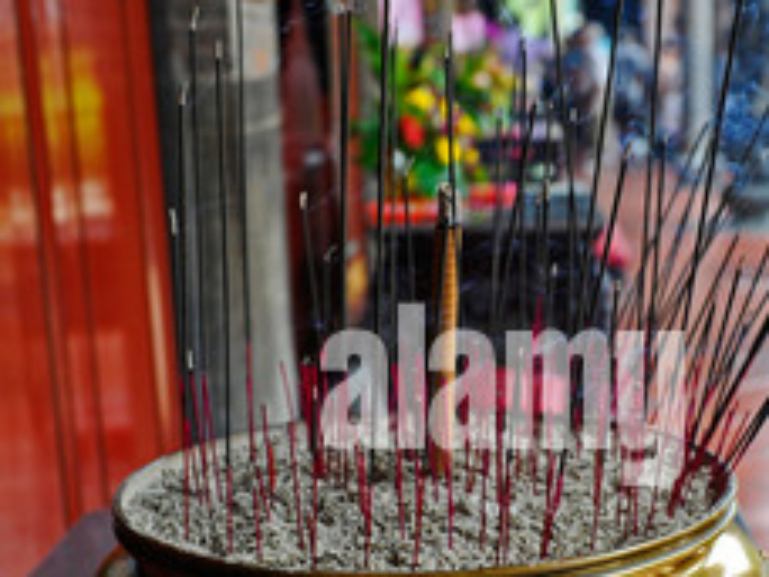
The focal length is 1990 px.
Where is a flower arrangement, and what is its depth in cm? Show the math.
Position in the image: (433, 113)
Endpoints: (419, 194), (457, 52)
Span in pixels = sqrt((457 - 419)^2 + (194 - 52)^2) = 147 px
Actual span: about 25.5 cm
Depth = focal length * actual span / span in pixels = 1990 * 25.5 / 147 = 345.2 cm
